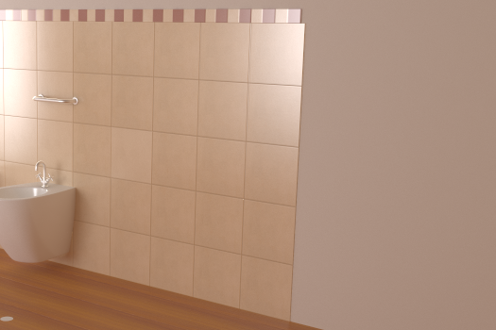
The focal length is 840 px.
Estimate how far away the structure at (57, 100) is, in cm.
449.2
